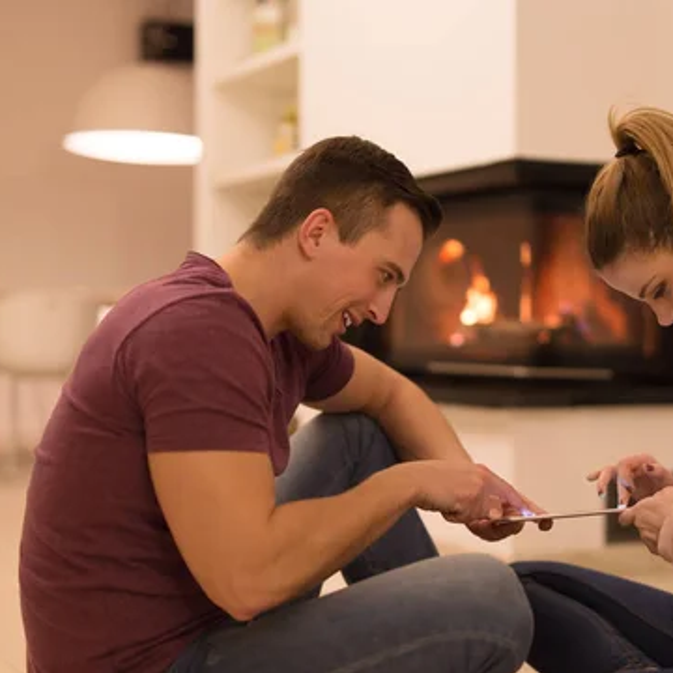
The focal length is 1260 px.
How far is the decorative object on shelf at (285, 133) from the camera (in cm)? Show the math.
Endpoints: (288, 107), (288, 153)
Real span ≈ 16.4 cm
Span in the image = 153 − 107 = 46 px
Depth = focal length × real span ÷ span in the image = 1260 × 16.4 ÷ 46 = 449.2 cm
